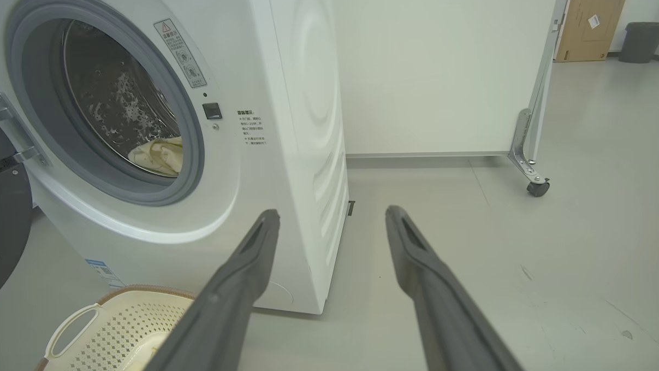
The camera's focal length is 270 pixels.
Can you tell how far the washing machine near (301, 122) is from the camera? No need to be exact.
Roughly 16 inches
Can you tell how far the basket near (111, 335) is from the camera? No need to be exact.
Roughly 21 inches
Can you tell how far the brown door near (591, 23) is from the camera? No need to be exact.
Roughly 80 inches
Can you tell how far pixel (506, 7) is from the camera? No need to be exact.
Roughly 29 inches
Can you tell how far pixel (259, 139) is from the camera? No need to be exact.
Roughly 14 inches
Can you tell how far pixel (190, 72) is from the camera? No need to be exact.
Roughly 13 inches
